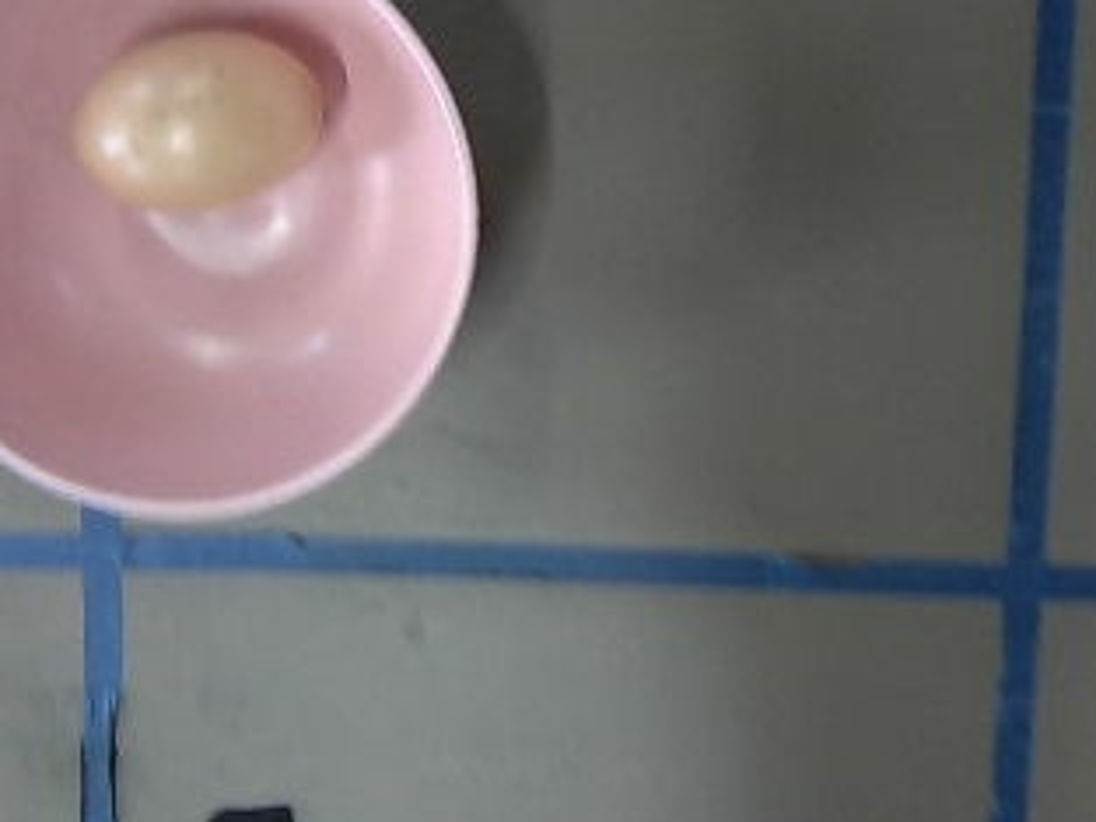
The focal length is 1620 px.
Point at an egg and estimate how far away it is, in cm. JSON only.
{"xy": [197, 120], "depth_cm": 37.9}
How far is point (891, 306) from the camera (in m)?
0.416
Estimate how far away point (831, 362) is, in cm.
41.7
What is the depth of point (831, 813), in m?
0.431
